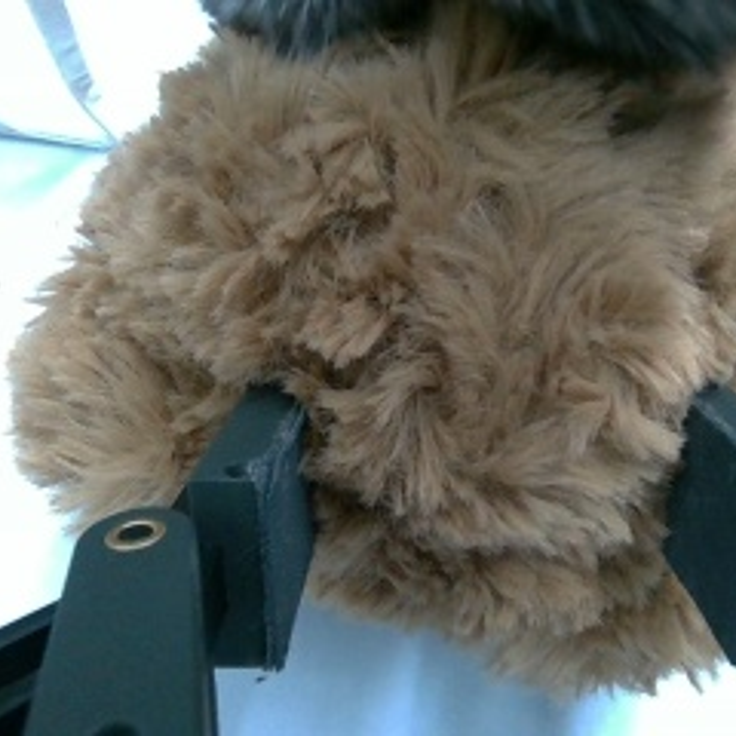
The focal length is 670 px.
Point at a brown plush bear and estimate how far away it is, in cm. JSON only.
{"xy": [464, 351], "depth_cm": 7.9}
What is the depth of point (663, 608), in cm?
9.6
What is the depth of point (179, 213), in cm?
9.0
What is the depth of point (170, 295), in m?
0.090
